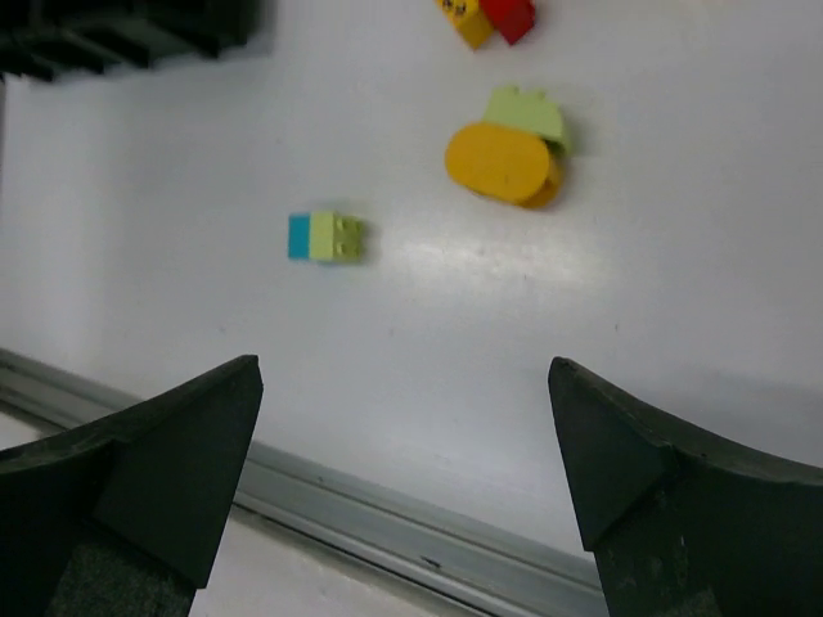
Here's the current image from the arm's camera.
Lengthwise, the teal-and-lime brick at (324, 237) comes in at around 2.1 inches.
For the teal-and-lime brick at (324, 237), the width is 1.3 inches.
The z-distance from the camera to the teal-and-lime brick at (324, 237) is 13.2 inches.
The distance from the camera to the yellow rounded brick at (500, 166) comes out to 11.0 inches.
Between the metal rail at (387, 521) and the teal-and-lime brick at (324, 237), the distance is 7.9 inches.
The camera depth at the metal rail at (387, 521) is 13.8 inches.
